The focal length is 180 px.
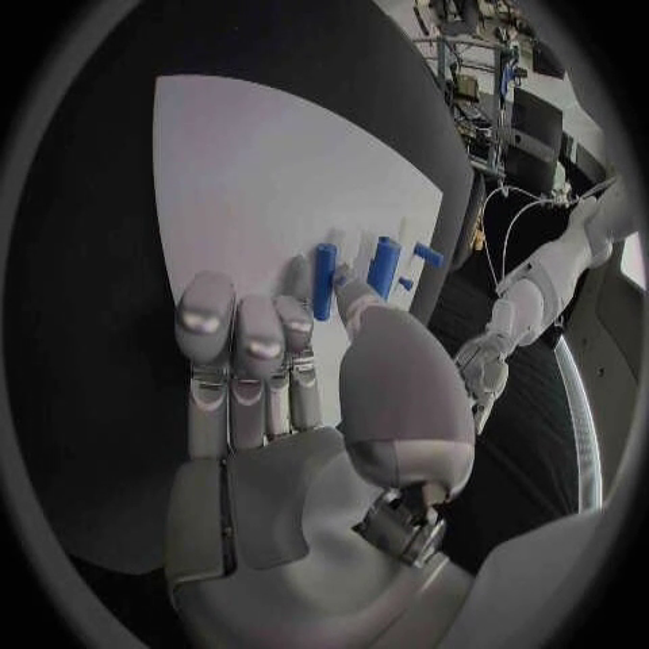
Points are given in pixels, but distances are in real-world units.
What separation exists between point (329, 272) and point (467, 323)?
181.3 cm

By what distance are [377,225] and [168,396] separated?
22.3 cm

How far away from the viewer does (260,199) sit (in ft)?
0.305

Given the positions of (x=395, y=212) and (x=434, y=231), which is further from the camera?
(x=434, y=231)

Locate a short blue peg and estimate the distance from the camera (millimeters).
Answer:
(325, 280), 137 millimeters

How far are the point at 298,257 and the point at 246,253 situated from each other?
0.039m

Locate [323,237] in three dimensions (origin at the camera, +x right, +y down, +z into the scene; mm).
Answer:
(2, -53, 135)

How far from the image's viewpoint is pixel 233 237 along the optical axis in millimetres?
93

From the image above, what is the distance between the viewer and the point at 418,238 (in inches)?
9.83

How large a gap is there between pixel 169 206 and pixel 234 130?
0.044 metres

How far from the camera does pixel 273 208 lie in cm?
10.1

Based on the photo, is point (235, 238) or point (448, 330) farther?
point (448, 330)

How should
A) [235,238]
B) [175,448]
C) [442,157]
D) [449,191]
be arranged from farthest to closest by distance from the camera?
1. [449,191]
2. [442,157]
3. [175,448]
4. [235,238]

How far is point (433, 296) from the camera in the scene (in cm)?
54.8

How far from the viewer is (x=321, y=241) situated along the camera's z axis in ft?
0.443

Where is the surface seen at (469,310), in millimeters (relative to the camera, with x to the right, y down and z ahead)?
(1542, -105, 1513)

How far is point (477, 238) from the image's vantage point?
1.349 m

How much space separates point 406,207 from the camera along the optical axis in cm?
19.2
